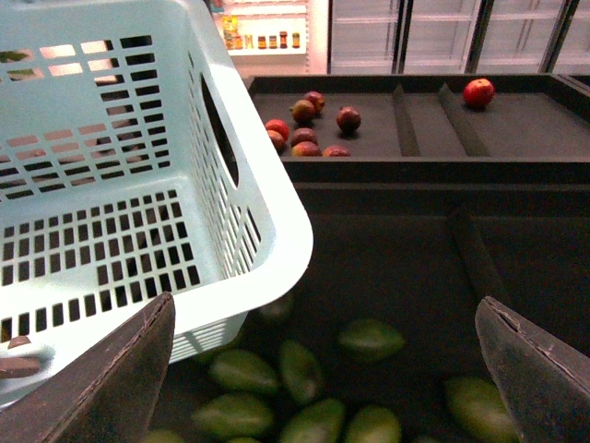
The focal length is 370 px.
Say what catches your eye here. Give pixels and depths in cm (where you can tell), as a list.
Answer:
- single red apple (479, 91)
- green mangoes (370, 340): 49.4 cm

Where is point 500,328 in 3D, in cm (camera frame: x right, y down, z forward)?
(5.0, 2.5, 8.9)

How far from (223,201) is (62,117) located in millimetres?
179

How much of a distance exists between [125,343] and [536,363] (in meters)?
0.09

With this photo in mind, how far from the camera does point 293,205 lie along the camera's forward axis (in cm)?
18.9

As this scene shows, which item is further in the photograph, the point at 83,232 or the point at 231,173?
the point at 83,232

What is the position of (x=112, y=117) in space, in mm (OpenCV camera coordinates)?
(-173, -102, 345)

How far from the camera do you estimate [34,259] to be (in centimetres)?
36.3

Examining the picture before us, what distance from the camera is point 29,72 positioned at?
0.971 ft

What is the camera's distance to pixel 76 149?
35.6cm

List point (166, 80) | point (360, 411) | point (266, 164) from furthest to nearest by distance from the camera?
point (360, 411) → point (166, 80) → point (266, 164)

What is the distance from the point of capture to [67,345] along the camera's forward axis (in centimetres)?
13.7

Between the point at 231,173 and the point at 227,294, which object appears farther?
the point at 231,173

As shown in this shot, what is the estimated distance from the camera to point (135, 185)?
1.359ft

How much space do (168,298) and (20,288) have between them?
0.34 m

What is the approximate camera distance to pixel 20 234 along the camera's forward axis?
1.232 ft

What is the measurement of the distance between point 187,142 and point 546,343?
0.37 metres

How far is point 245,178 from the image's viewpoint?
21.6 centimetres
